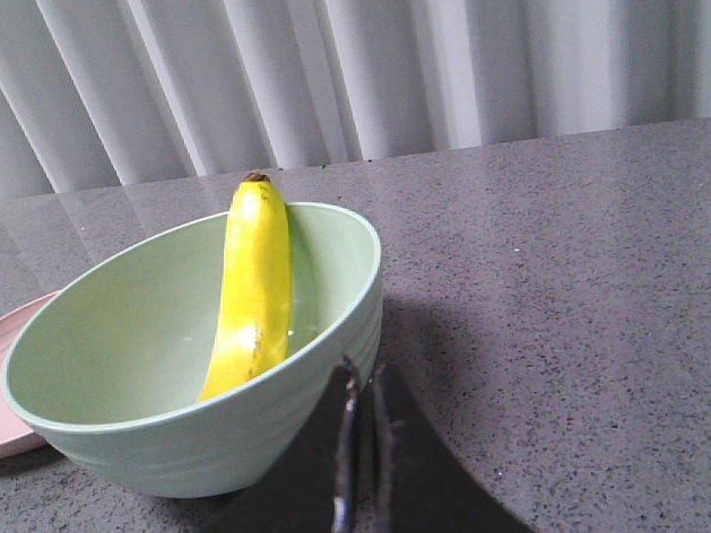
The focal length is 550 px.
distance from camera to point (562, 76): 609 millimeters
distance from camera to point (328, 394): 98 millimeters
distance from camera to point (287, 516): 66 millimeters
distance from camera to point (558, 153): 589 millimeters
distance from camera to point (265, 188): 352 millimeters
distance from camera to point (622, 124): 613 millimeters
